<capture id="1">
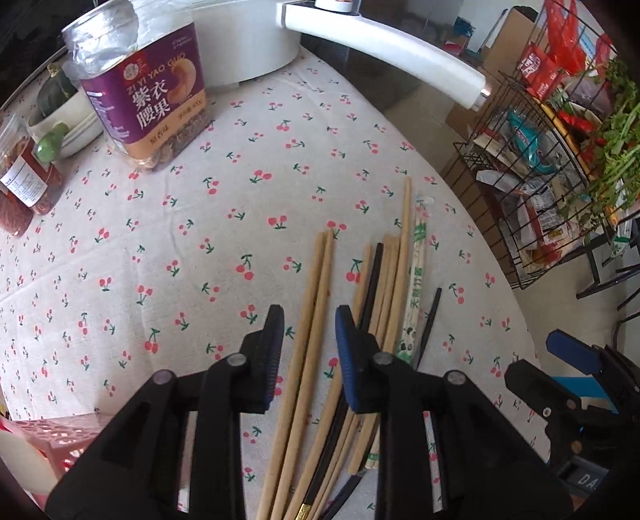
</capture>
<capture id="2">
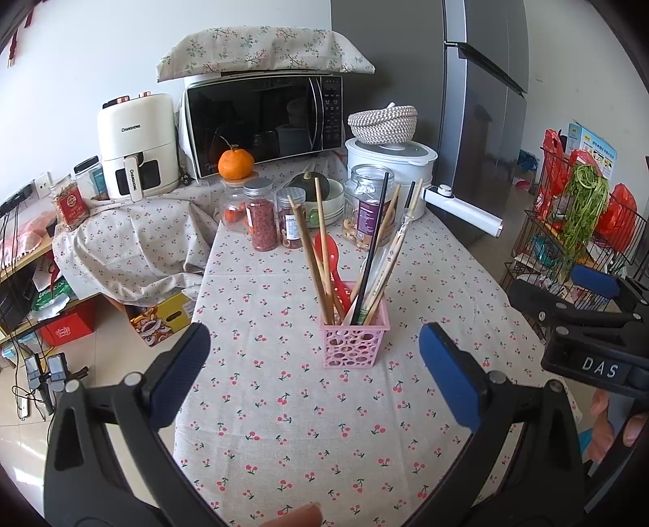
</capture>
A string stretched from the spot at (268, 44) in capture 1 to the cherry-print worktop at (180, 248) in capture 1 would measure 9 inches.
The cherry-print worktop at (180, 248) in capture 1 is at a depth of 6 inches.
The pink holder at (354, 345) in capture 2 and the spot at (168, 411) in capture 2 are 9 inches apart.
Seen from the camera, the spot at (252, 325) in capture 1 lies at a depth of 6 inches.
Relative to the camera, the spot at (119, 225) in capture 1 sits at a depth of 6 inches.
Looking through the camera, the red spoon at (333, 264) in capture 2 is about 12 inches away.
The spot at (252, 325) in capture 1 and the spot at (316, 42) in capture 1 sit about 18 inches from each other.
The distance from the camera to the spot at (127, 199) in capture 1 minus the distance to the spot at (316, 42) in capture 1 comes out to -6 inches.
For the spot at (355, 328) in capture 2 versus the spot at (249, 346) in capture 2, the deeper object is the spot at (249, 346) in capture 2.
